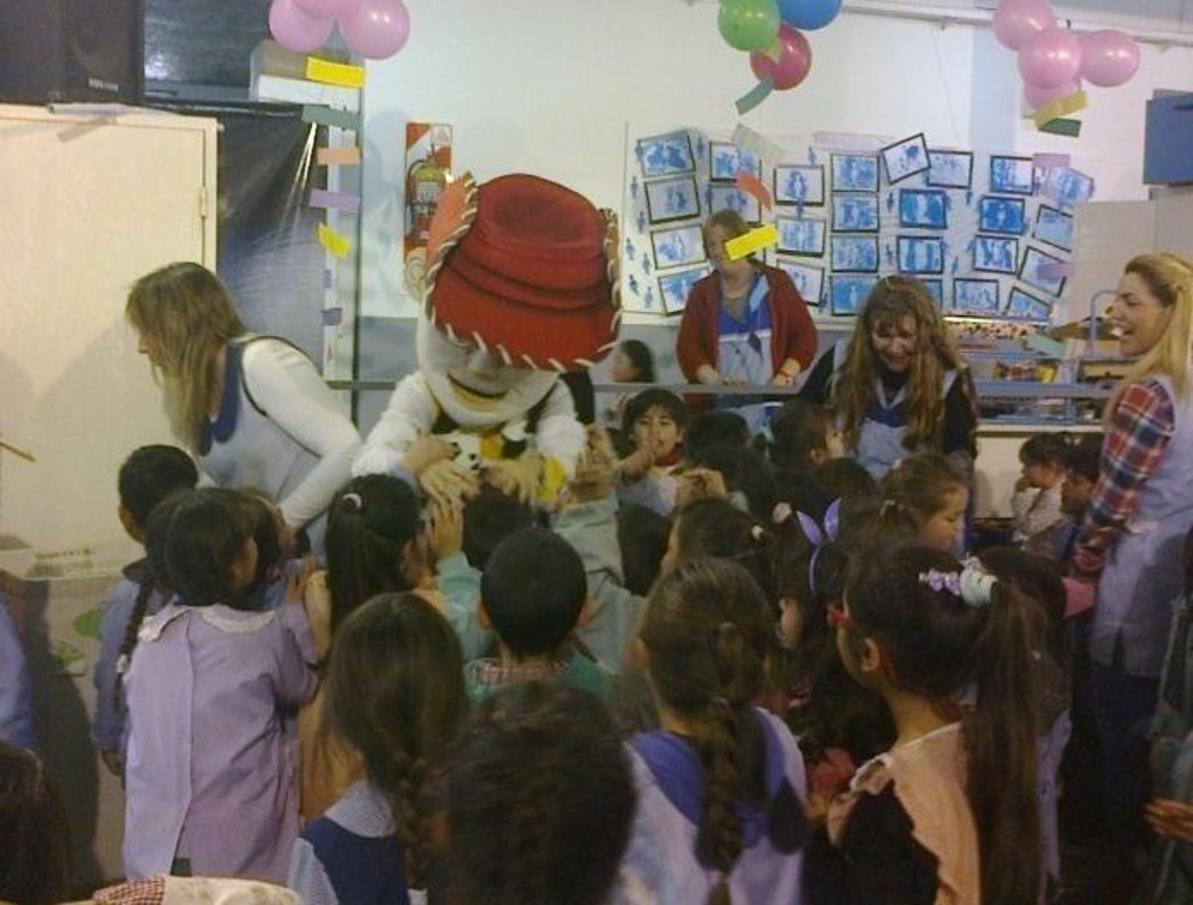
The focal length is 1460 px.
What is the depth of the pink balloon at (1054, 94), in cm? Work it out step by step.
Opposite edges: (1023, 93), (1080, 89)
Actual size: about 23.9 cm
Size in the image = sqrt((1080 - 1023)^2 + (93 - 89)^2) = 57 px
Distance = focal length * actual size / size in the image = 1460 * 23.9 / 57 = 612.2 cm
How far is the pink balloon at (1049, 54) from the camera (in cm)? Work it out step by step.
Opposite edges: (1017, 58), (1081, 58)
Actual size: about 26.4 cm
Size in the image = 1081 - 1017 = 64 px
Distance = focal length * actual size / size in the image = 1460 * 26.4 / 64 = 602.2 cm
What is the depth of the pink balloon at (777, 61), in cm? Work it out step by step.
Opposite edges: (757, 79), (806, 35)
Actual size: about 26.6 cm
Size in the image = sqrt((806 - 757)^2 + (79 - 35)^2) = 66 px
Distance = focal length * actual size / size in the image = 1460 * 26.6 / 66 = 588.4 cm
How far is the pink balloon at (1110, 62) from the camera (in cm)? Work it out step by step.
Opposite edges: (1081, 58), (1140, 58)
Actual size: about 25.0 cm
Size in the image = 1140 - 1081 = 59 px
Distance = focal length * actual size / size in the image = 1460 * 25.0 / 59 = 618.6 cm
